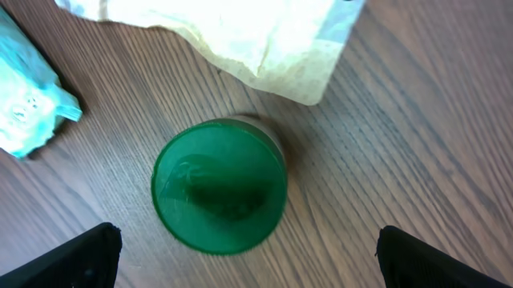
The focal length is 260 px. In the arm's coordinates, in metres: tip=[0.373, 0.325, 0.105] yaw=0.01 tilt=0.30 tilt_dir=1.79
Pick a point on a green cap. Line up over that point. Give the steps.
Green cap: pixel (220, 176)
Going straight down, the gripper lands at: (258, 208)
Gap right in the picture ≈ -0.019 m
Gap up in the picture ≈ 0.015 m
Picture right, in the arm's axes = (cos(yaw), sin(yaw)) = (cos(0.01), sin(0.01)) = (1.000, 0.010)
Picture up, in the arm's axes = (-sin(yaw), cos(yaw)) = (-0.010, 1.000)
Move = gap right × picture right + gap up × picture up = -0.019 × (1.000, 0.010) + 0.015 × (-0.010, 1.000) = (-0.019, 0.015) m
Goal = tip + move = (0.373, 0.325) + (-0.019, 0.015) = (0.354, 0.340) m
Length of the move = √((-0.019)² + 0.015²) = 0.024 m
Lined up to begin with (within 0.02 m)? 0.024 ≥ 0.02, so no
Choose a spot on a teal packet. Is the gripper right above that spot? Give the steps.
Teal packet: pixel (38, 104)
Going straight down, the gripper lands at: (258, 208)
Gap right in the picture ≈ -0.168 m
Gap up in the picture ≈ 0.050 m
Picture right, in the arm's axes = (cos(yaw), sin(yaw)) = (cos(0.01), sin(0.01)) = (1.000, 0.010)
Picture up, in the arm's axes = (-sin(yaw), cos(yaw)) = (-0.010, 1.000)
Move = gap right × picture right + gap up × picture up = -0.168 × (1.000, 0.010) + 0.050 × (-0.010, 1.000) = (-0.169, 0.048) m
Goal = tip + move = (0.373, 0.325) + (-0.169, 0.048) = (0.204, 0.373) m
Length of the move = √((-0.169)² + 0.048²) = 0.176 m
Lined up (within 0.02 m)? 0.176 ≥ 0.02, so no
